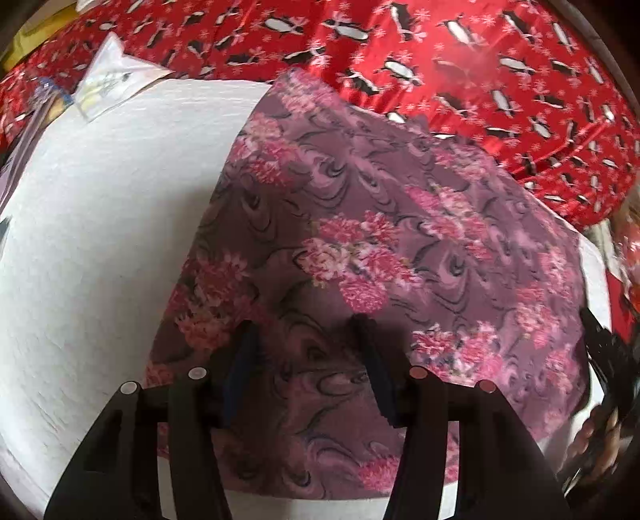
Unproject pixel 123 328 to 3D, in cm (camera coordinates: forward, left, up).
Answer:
(10.7, 10.6, -3.7)

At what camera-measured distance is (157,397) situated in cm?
6.3

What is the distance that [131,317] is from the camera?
0.112m

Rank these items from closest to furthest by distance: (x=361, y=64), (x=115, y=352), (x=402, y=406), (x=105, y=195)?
(x=402, y=406) → (x=115, y=352) → (x=105, y=195) → (x=361, y=64)

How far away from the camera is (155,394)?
6.4 cm

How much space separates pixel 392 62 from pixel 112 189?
1.098 feet

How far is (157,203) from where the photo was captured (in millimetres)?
147

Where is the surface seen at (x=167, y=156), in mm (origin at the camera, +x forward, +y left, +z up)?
(168, 119, 89)

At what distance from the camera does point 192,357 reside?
93 millimetres

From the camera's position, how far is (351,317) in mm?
115

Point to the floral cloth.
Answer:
[380, 248]

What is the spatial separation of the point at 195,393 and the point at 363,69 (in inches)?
14.01

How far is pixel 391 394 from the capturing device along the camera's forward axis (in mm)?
69

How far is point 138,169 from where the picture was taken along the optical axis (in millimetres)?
156

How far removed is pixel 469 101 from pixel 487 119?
4.0 cm

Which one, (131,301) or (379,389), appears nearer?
(379,389)

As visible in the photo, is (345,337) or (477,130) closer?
(345,337)
